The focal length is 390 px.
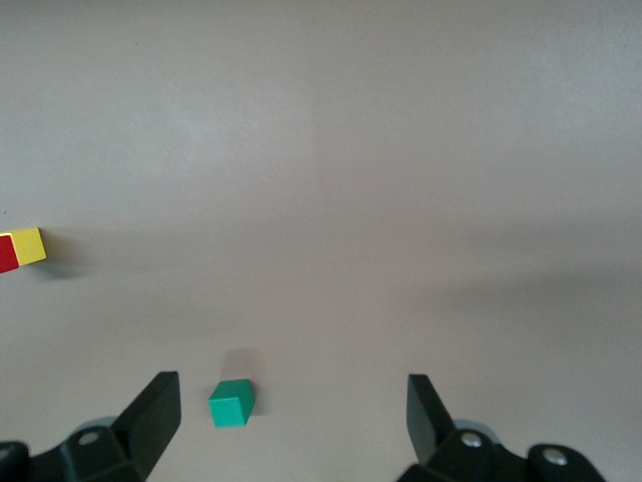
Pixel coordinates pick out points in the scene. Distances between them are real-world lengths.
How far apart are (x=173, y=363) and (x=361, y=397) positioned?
30.1 centimetres

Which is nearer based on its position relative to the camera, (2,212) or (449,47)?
(449,47)

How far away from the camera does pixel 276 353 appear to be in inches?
23.28

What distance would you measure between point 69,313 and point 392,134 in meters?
0.57

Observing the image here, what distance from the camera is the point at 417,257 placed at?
0.54 m

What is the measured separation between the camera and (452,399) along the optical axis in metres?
0.58

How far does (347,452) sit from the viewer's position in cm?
61.7

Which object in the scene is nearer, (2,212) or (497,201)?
(497,201)

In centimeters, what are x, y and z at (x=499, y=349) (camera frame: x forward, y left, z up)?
(55.5, -25.2, -15.4)

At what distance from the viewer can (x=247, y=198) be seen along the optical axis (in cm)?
54.4

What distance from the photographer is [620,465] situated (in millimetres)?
575

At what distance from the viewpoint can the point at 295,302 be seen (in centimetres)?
57.0

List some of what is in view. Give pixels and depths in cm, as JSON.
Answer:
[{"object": "yellow cube", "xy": [28, 245], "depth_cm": 56.6}, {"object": "red block", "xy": [6, 253], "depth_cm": 53.2}]

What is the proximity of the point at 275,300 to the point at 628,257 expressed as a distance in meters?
0.48

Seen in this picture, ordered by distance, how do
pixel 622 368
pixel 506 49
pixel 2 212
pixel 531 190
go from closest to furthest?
pixel 506 49 → pixel 531 190 → pixel 622 368 → pixel 2 212

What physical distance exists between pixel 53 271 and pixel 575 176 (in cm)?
76.3

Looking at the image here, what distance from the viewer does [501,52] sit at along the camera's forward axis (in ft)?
1.55

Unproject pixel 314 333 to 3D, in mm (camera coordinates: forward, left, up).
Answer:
(578, 14, -136)
